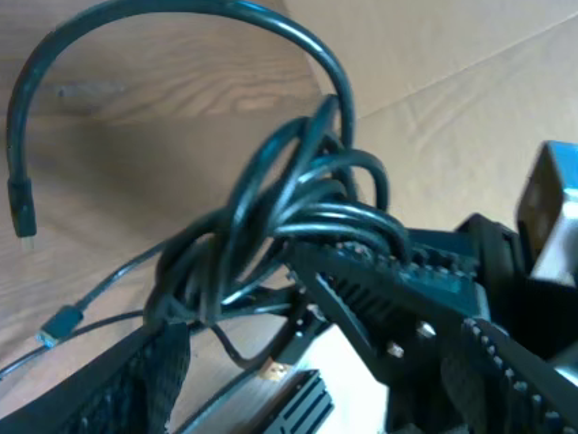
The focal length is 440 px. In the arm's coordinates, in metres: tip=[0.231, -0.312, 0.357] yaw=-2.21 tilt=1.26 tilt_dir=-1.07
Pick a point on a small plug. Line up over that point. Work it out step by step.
Small plug: pixel (59, 327)
Where the gripper would land: left of the image
Offset right in the image ≈ 0.086 m
Offset up in the image ≈ 0.084 m
Image right, in the arm's axes = (cos(yaw), sin(yaw)) = (cos(-2.21), sin(-2.21)) = (-0.597, -0.803)
Image up, in the arm's axes = (-sin(yaw), cos(yaw)) = (0.803, -0.597)
Move = offset right × image right + offset up × image up = 0.086 × (-0.597, -0.803) + 0.084 × (0.803, -0.597) = (0.016, -0.119) m
Target = tip + move = (0.231, -0.312) + (0.016, -0.119) = (0.247, -0.431) m
Length of the move = √(0.016² + (-0.119)²) = 0.120 m
Lined up already (within 0.02 m)? 0.120 ≥ 0.02, so no
